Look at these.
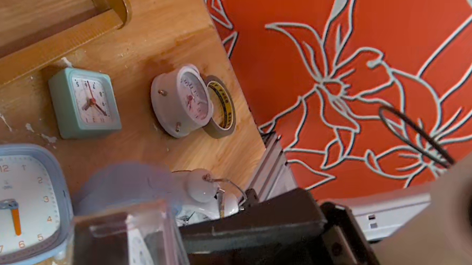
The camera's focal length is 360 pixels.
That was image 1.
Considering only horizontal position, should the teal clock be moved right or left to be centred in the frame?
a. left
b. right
b
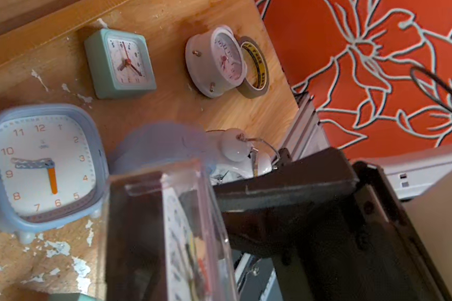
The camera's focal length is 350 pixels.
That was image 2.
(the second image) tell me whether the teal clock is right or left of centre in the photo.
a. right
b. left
b
